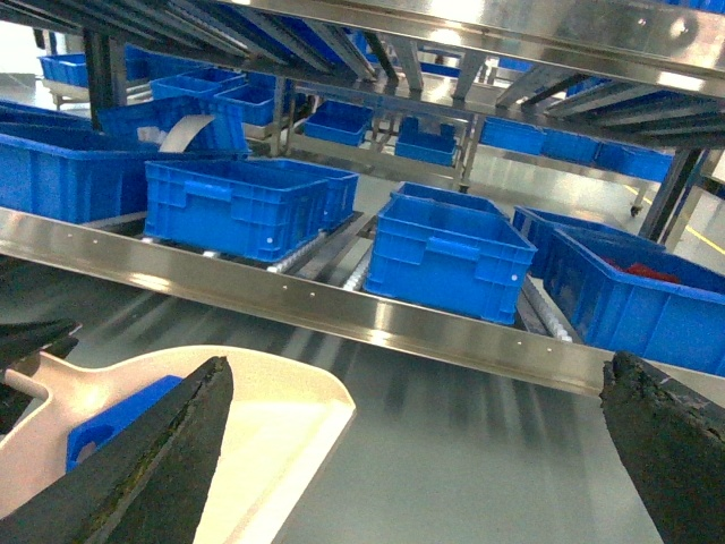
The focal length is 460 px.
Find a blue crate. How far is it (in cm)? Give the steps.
Position in the image: (457, 260)
Edges: (375, 240), (524, 275)
Apparent span = √((524 - 375)² + (275 - 240)²) = 153 px
True span ≈ 30.6 cm
Depth = focal length × true span / apparent span = 460 × 30.6 / 153 = 92.0 cm
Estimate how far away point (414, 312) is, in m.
0.893
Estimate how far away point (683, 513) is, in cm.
8.2
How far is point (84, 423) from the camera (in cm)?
29.6
